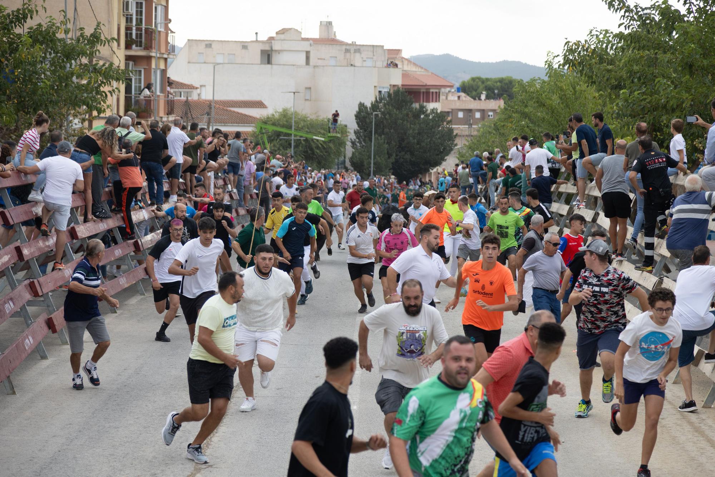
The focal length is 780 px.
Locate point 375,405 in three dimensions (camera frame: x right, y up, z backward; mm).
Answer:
(217, -1967, -9188)

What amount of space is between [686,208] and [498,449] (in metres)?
6.82

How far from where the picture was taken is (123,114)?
131 ft

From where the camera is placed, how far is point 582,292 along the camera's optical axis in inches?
320

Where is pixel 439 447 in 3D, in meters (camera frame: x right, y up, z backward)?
(0.49, -1.26, -4.69)

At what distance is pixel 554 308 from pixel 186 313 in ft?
16.2

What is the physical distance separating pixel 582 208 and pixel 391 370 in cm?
1127

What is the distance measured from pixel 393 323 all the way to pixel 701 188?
19.3 feet

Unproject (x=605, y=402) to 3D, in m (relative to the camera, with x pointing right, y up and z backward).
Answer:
(2.80, -1.85, -8.78)

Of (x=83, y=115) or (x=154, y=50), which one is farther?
(x=154, y=50)

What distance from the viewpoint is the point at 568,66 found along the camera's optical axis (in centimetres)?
2092

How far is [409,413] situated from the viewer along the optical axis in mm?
4625

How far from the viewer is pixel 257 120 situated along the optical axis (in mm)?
79875

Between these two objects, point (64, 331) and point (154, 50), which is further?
point (154, 50)

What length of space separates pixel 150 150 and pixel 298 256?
4447 millimetres

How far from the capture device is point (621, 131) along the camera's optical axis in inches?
789

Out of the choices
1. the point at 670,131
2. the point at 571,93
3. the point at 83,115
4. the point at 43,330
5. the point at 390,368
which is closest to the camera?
the point at 390,368

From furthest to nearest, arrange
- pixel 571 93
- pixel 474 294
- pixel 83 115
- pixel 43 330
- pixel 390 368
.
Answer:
pixel 571 93
pixel 83 115
pixel 43 330
pixel 474 294
pixel 390 368

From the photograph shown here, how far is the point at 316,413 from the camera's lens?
4605mm

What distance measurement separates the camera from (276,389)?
32.1ft

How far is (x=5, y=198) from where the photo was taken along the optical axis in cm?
1162

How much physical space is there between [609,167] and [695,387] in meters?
4.21

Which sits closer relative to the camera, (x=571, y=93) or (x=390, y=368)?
(x=390, y=368)
